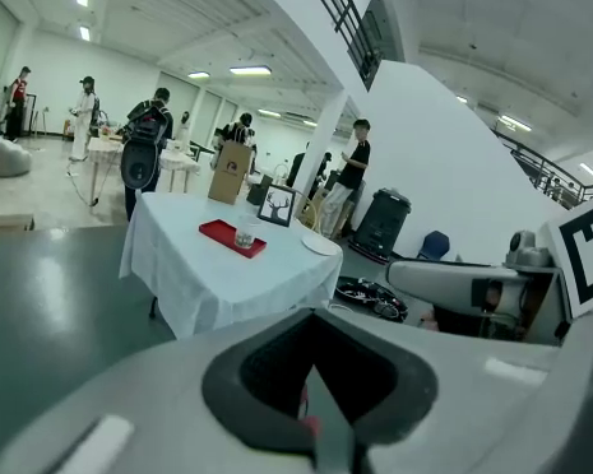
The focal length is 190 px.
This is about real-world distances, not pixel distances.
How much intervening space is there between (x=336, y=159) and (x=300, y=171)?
6.154 feet

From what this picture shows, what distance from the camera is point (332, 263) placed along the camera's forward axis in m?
0.792

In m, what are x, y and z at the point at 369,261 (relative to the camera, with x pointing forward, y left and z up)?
(2.687, -1.048, -0.376)

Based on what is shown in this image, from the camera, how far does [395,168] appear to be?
2.897m

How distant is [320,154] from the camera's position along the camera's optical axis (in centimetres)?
291.6

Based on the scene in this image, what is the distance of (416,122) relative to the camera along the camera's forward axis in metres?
2.607

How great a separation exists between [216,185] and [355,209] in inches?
113.54

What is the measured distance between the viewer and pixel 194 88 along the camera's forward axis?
4277 millimetres

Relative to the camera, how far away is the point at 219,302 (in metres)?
0.359

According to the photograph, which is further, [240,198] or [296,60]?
[296,60]

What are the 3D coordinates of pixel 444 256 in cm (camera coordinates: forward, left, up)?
(273.0, -245.7, -39.0)

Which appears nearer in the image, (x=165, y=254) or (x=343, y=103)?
(x=165, y=254)

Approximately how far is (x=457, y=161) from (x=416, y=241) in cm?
154.1

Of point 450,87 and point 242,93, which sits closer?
point 450,87

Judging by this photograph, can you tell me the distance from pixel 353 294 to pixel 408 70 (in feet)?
13.144

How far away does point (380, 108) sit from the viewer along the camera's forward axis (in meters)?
2.852

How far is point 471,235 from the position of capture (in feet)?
8.176
